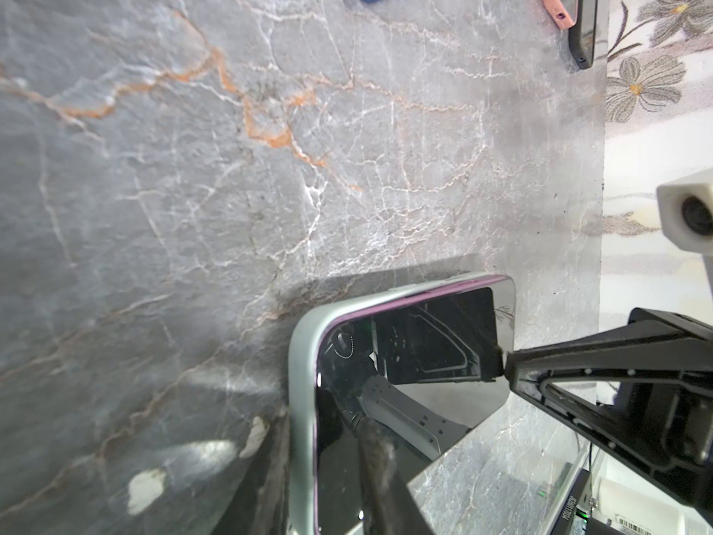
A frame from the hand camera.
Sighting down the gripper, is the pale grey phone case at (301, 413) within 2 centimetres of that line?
Yes
